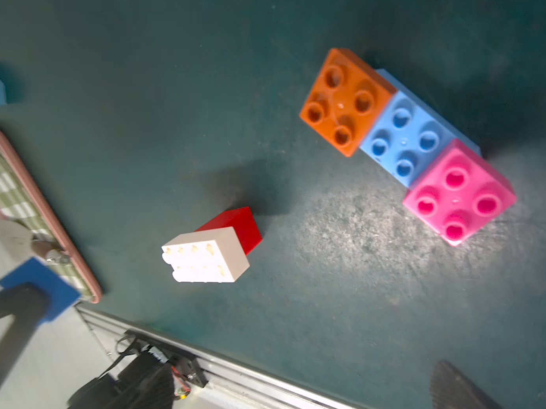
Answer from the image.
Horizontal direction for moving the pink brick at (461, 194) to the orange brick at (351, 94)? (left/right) Left.
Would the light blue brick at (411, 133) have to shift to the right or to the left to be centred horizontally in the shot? Left.
